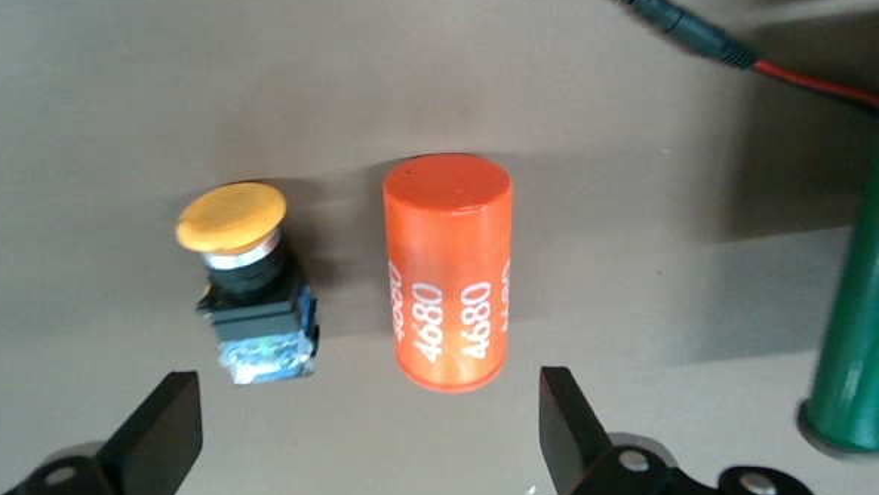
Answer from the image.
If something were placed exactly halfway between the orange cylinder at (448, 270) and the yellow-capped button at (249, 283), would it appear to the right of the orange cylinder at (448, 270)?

no

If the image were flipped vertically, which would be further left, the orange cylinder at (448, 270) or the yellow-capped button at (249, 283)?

the yellow-capped button

